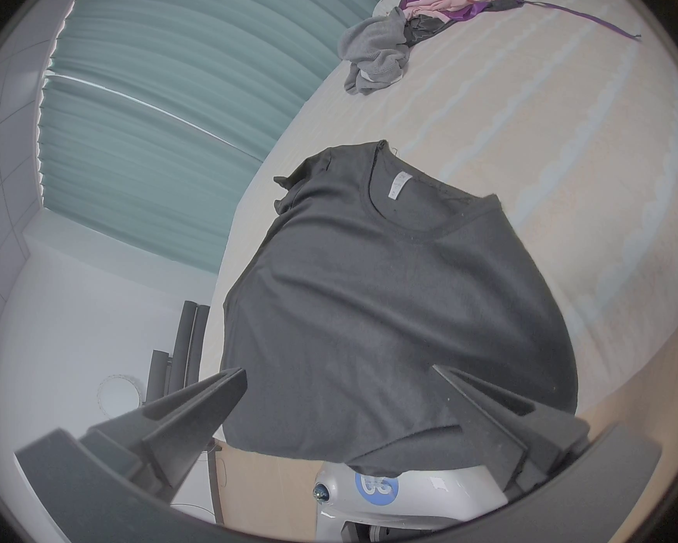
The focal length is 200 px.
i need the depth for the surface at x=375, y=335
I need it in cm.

~16.1 cm

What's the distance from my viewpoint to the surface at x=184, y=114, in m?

~1.021 m

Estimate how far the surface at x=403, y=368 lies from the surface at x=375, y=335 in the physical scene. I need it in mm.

~37 mm

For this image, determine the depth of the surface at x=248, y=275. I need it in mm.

~492 mm

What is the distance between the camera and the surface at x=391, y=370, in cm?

~13.9 cm

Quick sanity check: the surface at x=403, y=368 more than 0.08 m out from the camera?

yes

